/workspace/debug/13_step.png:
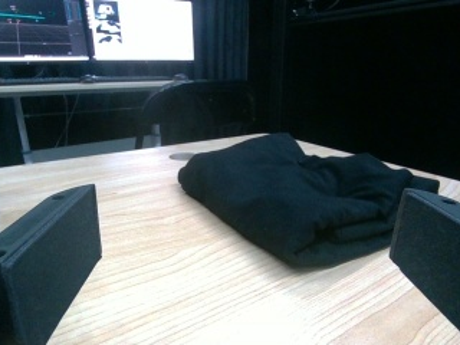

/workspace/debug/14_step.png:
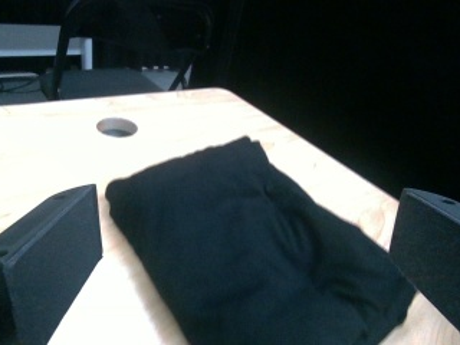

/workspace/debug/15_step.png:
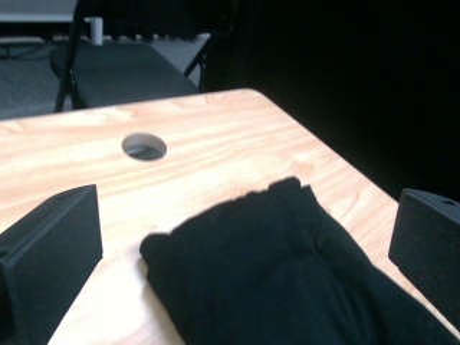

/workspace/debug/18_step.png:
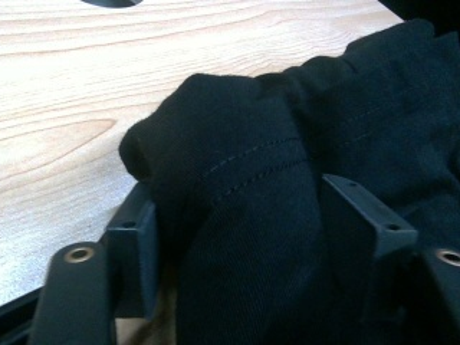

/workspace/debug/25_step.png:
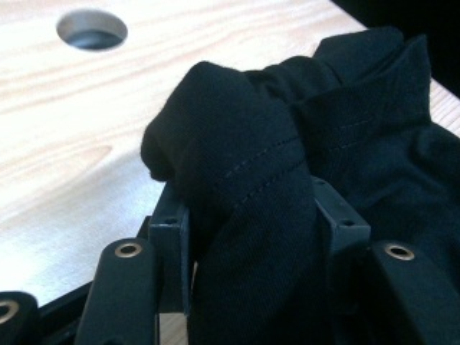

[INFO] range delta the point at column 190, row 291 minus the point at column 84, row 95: -11.6 cm
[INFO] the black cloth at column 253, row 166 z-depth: 7.4 cm
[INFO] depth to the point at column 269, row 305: 6.6 cm
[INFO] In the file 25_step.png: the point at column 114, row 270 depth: 6.1 cm
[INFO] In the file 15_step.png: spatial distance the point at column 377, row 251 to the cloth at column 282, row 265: 14.4 cm
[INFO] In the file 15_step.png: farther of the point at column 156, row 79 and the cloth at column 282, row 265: The point at column 156, row 79
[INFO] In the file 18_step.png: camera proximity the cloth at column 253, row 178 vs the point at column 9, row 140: The cloth at column 253, row 178
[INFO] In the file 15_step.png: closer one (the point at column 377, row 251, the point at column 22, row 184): The point at column 22, row 184
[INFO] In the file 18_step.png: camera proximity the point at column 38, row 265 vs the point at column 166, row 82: The point at column 38, row 265
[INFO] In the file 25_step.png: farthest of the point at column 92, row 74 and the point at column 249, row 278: The point at column 92, row 74
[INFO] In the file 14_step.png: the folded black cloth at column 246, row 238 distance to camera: 23.8 cm
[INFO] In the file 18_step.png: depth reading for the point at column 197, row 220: 7.6 cm
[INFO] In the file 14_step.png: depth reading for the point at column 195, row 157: 28.1 cm
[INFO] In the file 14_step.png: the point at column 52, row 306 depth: 6.1 cm
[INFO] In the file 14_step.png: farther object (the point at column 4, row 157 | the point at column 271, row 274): The point at column 4, row 157
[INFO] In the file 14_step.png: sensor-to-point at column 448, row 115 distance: 81.0 cm
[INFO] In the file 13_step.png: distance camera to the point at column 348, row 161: 30.9 cm
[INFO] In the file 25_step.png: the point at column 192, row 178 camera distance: 7.5 cm
